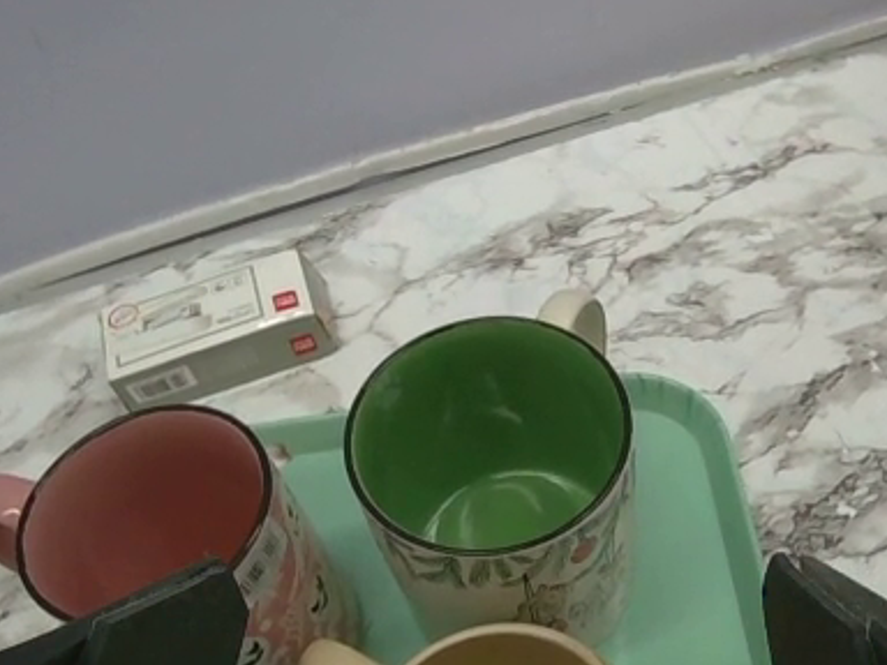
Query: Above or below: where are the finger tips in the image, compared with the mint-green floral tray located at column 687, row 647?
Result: above
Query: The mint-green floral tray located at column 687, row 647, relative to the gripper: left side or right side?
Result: right
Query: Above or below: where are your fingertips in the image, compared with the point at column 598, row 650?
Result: above
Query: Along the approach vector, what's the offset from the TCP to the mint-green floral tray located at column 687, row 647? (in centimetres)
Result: 10.3 cm
